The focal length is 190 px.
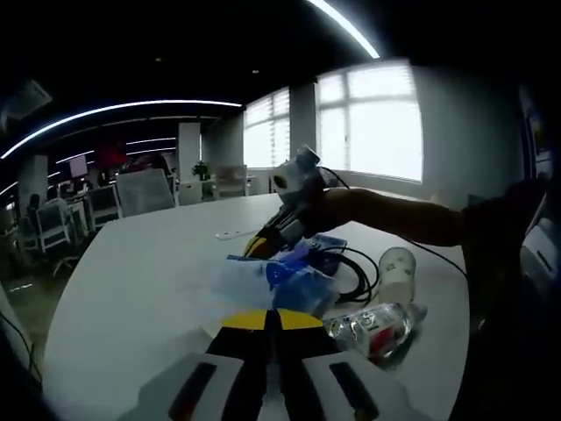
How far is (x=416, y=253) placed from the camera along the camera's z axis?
1.242 ft

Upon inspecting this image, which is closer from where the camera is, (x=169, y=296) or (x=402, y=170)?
(x=169, y=296)

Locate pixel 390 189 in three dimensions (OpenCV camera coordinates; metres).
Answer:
(1.499, -0.449, 2.114)

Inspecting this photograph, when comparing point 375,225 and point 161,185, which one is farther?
point 161,185

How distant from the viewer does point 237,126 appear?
471.7cm

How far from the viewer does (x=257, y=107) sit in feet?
13.19

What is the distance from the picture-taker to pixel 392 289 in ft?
0.68

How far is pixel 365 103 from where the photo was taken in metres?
2.08

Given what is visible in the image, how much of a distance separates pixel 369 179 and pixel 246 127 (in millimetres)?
3602

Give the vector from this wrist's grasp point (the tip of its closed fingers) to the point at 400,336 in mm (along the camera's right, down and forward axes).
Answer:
(126, 64, 6)

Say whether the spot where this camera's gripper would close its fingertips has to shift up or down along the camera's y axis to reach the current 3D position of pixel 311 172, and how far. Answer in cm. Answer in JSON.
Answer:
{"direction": "up", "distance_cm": 12.6}

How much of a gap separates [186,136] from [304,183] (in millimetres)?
6032

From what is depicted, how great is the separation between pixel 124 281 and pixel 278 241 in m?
0.32

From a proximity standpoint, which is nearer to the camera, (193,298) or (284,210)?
(193,298)

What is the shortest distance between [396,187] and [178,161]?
5.58m

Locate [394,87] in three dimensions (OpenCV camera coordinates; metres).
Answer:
(1.606, -1.855, 1.640)

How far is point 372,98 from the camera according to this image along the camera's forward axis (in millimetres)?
1970

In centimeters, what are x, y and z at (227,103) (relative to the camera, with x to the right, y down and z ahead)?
(-124.8, -297.6, 380.9)

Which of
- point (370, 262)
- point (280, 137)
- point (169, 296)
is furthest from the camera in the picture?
point (280, 137)

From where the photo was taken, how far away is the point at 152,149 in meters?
4.77

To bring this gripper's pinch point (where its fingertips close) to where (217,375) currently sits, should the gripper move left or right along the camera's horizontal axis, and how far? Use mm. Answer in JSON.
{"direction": "left", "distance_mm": 19}

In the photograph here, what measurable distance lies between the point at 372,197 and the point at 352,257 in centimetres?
16.0

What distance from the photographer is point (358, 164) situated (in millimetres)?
2484

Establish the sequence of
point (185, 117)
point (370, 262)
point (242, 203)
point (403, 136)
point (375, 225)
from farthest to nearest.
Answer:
point (185, 117), point (403, 136), point (242, 203), point (370, 262), point (375, 225)

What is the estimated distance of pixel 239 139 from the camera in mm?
4716

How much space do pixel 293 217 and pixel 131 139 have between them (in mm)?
6528

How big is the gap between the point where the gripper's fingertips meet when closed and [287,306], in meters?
0.01
